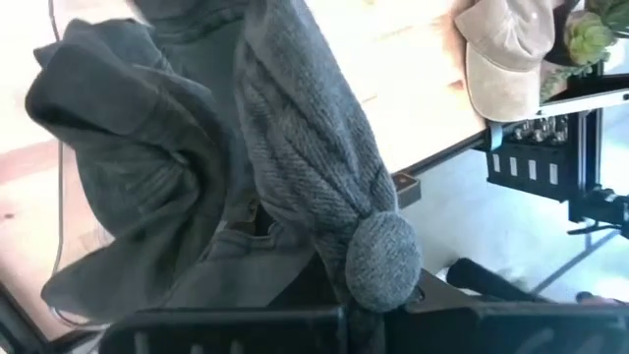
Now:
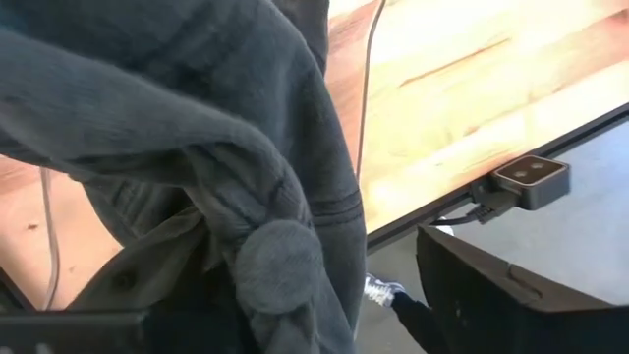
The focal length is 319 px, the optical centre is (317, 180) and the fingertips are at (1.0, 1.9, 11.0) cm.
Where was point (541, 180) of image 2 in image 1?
[403, 190]
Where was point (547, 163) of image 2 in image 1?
[409, 179]
